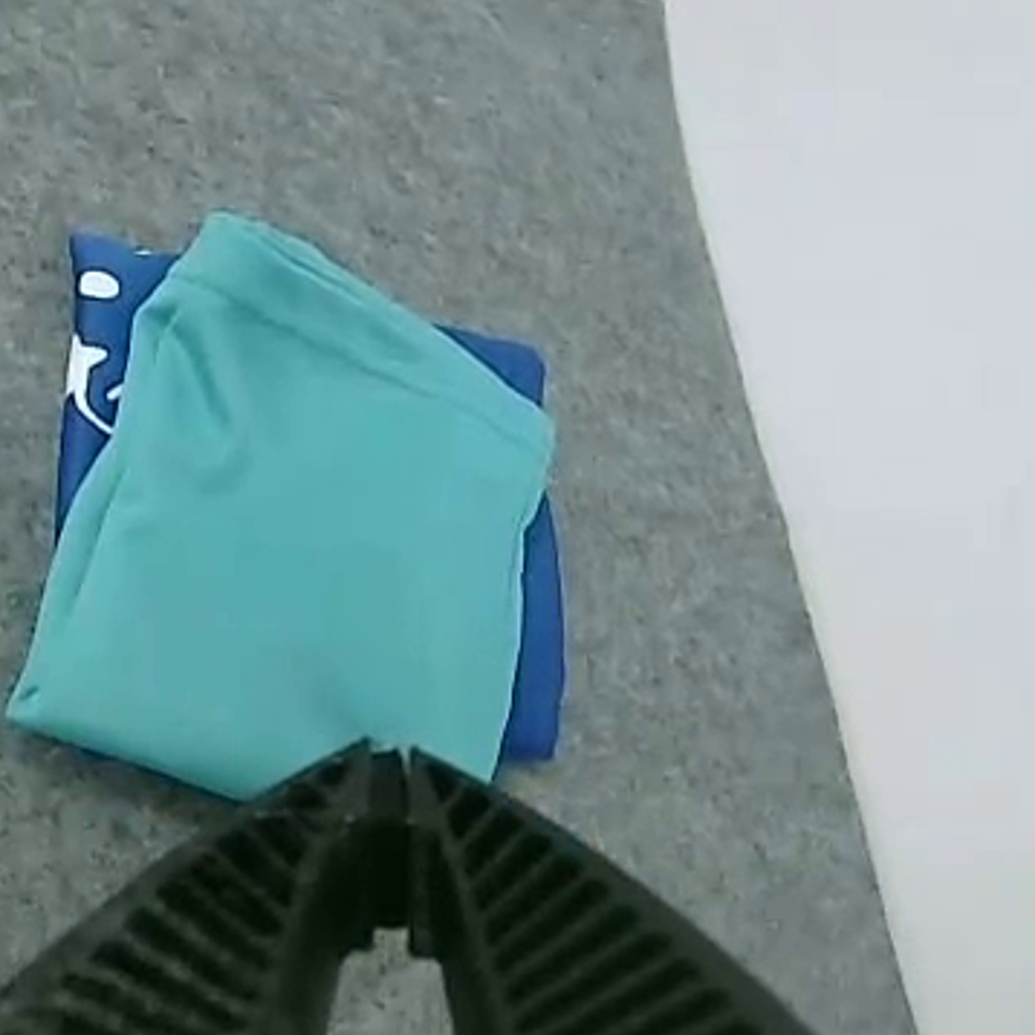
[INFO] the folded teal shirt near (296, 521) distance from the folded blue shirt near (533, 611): 0.111 m
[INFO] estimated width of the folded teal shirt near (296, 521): 0.138 m
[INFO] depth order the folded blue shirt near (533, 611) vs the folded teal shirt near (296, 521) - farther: The folded blue shirt
